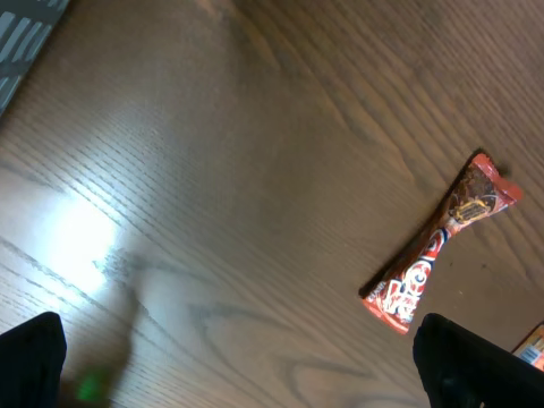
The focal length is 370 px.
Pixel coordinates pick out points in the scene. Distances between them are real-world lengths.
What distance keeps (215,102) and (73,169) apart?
0.13 meters

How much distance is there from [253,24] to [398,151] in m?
0.17

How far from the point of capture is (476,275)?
1.312 feet

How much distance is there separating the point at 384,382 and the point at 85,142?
394 mm

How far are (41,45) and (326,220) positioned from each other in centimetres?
26.5

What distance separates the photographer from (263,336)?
36.7 cm

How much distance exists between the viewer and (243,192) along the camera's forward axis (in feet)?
1.04

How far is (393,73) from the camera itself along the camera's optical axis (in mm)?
316

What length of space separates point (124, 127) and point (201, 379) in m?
0.26

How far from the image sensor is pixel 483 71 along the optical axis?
1.092ft

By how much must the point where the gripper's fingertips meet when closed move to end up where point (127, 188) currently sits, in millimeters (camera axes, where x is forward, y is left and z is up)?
(200, 110, 47)

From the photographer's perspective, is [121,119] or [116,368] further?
[116,368]

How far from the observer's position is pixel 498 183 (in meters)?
0.35

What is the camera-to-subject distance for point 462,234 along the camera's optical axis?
1.246 ft

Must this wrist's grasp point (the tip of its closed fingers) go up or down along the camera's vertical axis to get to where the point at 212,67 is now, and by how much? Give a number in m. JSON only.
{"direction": "up", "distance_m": 0.140}

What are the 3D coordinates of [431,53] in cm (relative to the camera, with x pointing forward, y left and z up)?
(31.8, -13.2, 12.5)

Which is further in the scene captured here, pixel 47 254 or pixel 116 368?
pixel 116 368

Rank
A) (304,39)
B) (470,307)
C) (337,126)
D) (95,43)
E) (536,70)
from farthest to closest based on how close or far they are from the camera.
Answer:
(470,307) > (536,70) > (337,126) > (304,39) > (95,43)

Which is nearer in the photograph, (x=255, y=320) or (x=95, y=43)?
(x=95, y=43)

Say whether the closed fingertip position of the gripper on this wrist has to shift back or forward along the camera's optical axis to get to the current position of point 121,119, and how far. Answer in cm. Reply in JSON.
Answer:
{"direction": "forward", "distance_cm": 18.3}

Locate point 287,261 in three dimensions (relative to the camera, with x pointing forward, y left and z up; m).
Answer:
(0.347, -0.013, -0.053)

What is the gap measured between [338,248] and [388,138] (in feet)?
0.36

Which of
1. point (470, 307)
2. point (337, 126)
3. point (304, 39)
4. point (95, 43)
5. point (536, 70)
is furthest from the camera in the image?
point (470, 307)

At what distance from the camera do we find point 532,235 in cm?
39.9

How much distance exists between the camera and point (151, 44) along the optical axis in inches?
10.51

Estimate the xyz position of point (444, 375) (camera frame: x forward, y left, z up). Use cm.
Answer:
(8.6, -3.8, -3.9)

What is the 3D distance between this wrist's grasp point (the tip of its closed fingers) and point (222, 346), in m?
0.29
